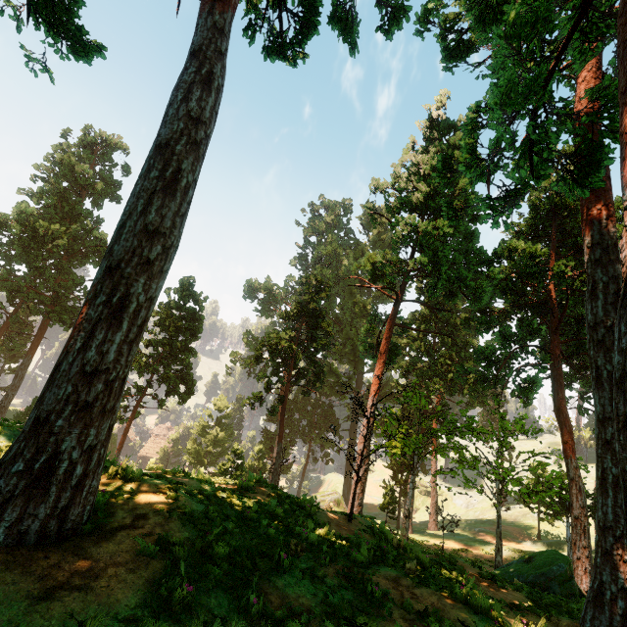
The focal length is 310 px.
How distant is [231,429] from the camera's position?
5272 cm

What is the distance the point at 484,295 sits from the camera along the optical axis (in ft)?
73.5

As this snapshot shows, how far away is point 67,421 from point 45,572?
1781mm

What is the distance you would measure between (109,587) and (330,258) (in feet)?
176

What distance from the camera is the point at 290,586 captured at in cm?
582

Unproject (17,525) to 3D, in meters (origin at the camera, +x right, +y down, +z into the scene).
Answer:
(-3.82, 2.74, 4.04)

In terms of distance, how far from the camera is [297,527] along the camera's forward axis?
7969mm

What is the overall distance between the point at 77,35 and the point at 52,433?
13656 mm

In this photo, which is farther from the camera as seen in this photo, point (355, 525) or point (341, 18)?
point (341, 18)

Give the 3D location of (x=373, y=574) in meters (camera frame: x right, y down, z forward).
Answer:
(1.38, 5.99, 7.19)

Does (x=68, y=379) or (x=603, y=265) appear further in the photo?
(x=603, y=265)

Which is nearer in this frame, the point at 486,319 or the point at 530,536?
the point at 486,319

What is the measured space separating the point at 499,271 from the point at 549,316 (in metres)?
7.87

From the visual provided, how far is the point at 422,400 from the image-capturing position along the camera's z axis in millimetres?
26984

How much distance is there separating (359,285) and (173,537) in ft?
66.8

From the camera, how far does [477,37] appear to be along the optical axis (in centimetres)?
899

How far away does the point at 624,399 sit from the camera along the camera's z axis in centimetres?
196

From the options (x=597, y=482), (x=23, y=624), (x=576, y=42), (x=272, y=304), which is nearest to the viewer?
(x=23, y=624)

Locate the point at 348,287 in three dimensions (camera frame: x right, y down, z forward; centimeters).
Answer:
(664, -496, 5988)

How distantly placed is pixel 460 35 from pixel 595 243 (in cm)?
1731

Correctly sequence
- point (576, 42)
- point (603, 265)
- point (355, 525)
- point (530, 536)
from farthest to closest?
point (530, 536) > point (355, 525) > point (603, 265) > point (576, 42)

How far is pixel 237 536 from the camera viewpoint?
6.47 m

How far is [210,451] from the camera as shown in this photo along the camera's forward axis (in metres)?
48.4
